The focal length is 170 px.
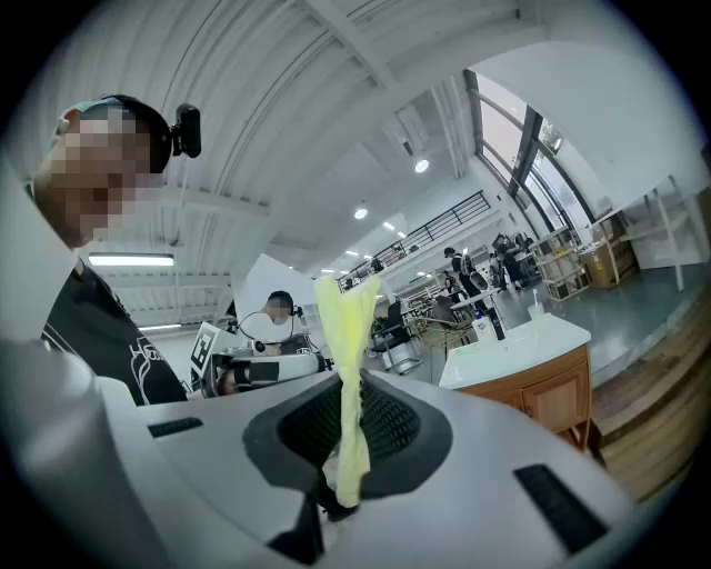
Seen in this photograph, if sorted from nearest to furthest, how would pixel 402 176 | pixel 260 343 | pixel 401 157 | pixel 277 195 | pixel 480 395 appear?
pixel 260 343
pixel 480 395
pixel 277 195
pixel 401 157
pixel 402 176

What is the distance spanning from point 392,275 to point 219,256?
219.50 inches

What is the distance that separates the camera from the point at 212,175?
1185 mm

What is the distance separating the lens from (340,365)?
0.087 metres

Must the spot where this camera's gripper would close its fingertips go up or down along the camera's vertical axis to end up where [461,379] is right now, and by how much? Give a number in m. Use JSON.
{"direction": "down", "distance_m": 0.308}

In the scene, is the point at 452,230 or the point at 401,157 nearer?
the point at 401,157

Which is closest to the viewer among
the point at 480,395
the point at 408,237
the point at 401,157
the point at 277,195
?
the point at 480,395

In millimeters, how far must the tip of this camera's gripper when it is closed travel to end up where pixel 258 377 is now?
117

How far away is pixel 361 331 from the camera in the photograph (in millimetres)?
89

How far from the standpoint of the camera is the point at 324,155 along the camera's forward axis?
1365mm

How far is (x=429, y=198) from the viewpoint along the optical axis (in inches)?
218.83

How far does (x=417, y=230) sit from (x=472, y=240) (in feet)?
6.605

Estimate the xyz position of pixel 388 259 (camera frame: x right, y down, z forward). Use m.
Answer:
(1.406, -1.178, 6.663)

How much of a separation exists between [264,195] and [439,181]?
6.198 metres

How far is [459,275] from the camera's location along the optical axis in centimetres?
315.5

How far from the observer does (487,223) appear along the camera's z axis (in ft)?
14.698

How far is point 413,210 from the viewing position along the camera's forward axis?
19.366 ft

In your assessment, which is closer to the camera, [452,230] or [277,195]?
[277,195]

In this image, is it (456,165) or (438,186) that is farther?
(438,186)

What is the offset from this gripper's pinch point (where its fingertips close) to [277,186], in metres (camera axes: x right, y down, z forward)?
(-0.891, -1.257, 1.583)

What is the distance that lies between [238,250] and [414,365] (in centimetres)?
326.8

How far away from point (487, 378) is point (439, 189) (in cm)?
685.0

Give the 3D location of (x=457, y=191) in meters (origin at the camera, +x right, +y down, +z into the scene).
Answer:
(3.733, -3.496, 4.988)

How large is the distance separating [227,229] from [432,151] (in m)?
5.788

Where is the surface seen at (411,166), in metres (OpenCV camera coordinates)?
(1.835, -3.880, 4.462)

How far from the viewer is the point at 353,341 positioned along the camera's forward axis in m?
0.088

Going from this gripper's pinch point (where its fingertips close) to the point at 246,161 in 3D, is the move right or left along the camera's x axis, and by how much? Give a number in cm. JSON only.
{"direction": "left", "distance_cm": 105.6}
